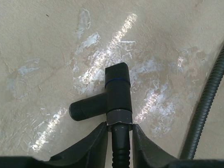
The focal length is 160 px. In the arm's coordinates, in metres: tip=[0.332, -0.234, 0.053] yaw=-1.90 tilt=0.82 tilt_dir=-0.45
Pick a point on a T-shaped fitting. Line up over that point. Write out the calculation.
T-shaped fitting: pixel (117, 97)
Going straight down, the gripper lands at: (119, 126)
Offset right in the image ≈ -0.002 m
Offset up in the image ≈ 0.028 m
Image right, in the arm's axes = (cos(yaw), sin(yaw)) = (cos(-1.90), sin(-1.90)) = (-0.323, -0.946)
Image up, in the arm's axes = (-sin(yaw), cos(yaw)) = (0.946, -0.323)
Move = offset right × image right + offset up × image up = -0.002 × (-0.323, -0.946) + 0.028 × (0.946, -0.323) = (0.027, -0.007) m
Goal = tip + move = (0.332, -0.234) + (0.027, -0.007) = (0.359, -0.241) m
Distance to move = √(0.027² + (-0.007)²) = 0.028 m
Already lined up (within 0.02 m)? 0.028 ≥ 0.02, so no
